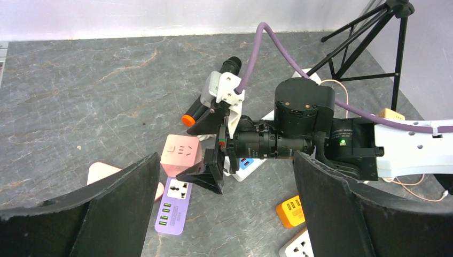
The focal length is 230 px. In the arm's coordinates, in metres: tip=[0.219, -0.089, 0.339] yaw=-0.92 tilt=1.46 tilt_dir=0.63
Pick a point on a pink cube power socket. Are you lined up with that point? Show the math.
Pink cube power socket: at (181, 155)
Where the gripper would land, going straight down: (197, 236)
Error right in the picture ≈ -0.039 m
Error up in the picture ≈ 0.114 m
Picture right, in the arm's axes = (cos(yaw), sin(yaw)) = (cos(-0.92), sin(-0.92)) = (0.606, -0.796)
Picture up, in the arm's axes = (-sin(yaw), cos(yaw)) = (0.796, 0.606)
Move = error right × picture right + error up × picture up = -0.039 × (0.606, -0.796) + 0.114 × (0.796, 0.606) = (0.067, 0.100) m
New position = tip + move = (0.219, -0.089) + (0.067, 0.100) = (0.286, 0.011) m
Distance to move = √(0.067² + 0.100²) = 0.120 m
Lined up (within 0.02 m)? 0.120 ≥ 0.02, so no
